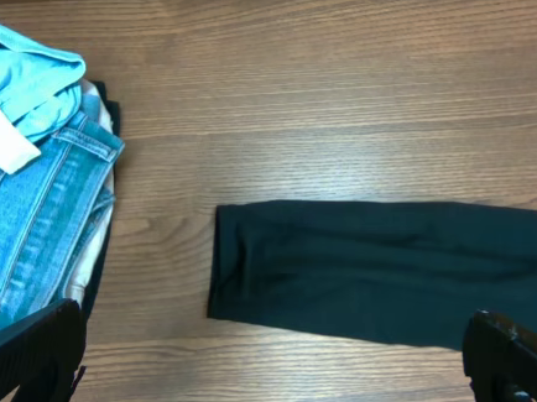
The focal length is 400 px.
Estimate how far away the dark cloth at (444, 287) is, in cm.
42.5
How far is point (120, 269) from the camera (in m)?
0.415
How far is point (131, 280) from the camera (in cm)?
41.4
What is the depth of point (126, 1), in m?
0.460
